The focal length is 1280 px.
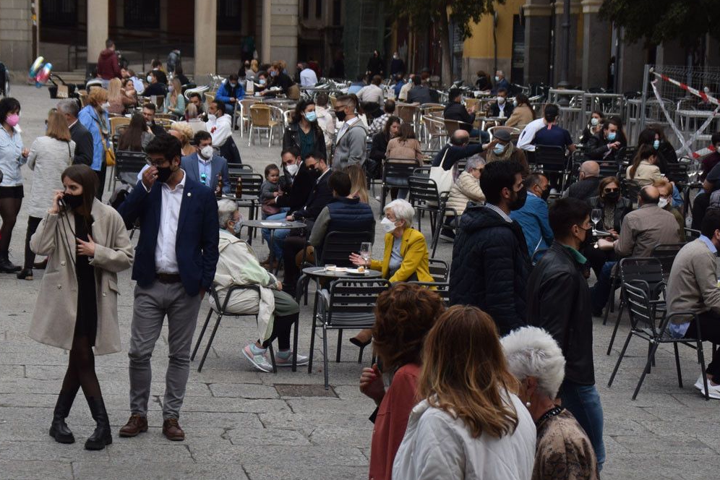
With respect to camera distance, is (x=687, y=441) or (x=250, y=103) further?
(x=250, y=103)

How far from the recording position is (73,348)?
22.8 ft

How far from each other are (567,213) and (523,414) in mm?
2232

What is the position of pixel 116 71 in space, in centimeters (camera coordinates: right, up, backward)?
(-601, 416, -3150)

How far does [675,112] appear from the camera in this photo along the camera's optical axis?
19.6 metres

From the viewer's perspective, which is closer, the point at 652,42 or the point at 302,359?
the point at 302,359

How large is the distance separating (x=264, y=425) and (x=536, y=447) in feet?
12.7

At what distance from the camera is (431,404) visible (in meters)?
3.67

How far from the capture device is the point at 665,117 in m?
20.4

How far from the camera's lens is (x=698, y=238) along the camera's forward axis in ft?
29.1

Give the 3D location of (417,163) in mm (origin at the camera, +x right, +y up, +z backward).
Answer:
(742, 994, -16530)

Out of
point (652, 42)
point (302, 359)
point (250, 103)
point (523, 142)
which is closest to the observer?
point (302, 359)

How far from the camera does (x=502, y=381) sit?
3774 mm

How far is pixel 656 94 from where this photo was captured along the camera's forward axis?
20.4 meters

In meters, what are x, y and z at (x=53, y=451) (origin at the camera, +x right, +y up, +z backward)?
(-1.67, -1.15, -6.96)

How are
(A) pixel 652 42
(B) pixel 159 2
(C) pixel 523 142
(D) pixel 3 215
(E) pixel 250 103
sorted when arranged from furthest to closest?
(B) pixel 159 2
(E) pixel 250 103
(A) pixel 652 42
(C) pixel 523 142
(D) pixel 3 215

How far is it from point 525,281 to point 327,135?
1391cm

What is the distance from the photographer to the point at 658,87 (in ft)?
68.7

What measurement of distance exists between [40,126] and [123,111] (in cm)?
506

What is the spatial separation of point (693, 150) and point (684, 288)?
11.0m

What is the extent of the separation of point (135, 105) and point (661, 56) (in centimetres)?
1249

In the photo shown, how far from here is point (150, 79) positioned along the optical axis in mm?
30584

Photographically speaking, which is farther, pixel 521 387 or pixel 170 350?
pixel 170 350
